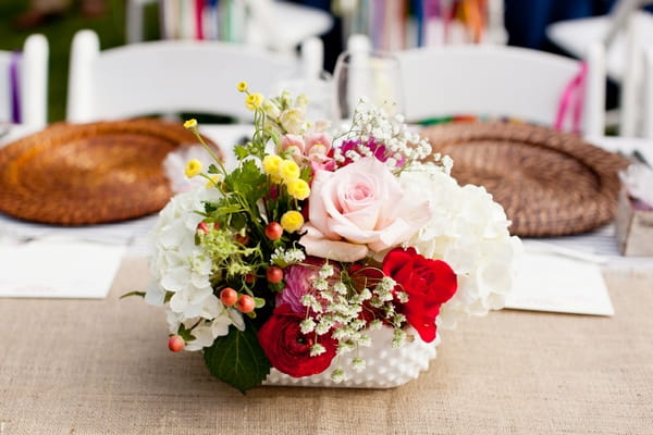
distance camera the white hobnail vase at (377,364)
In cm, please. 112.4 cm
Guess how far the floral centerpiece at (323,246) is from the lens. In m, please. 1.043 m
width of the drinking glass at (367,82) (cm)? 8.4 cm
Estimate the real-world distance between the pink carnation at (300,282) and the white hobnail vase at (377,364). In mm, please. 135 mm
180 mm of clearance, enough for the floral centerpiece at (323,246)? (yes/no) no
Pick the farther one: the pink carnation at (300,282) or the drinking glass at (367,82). the drinking glass
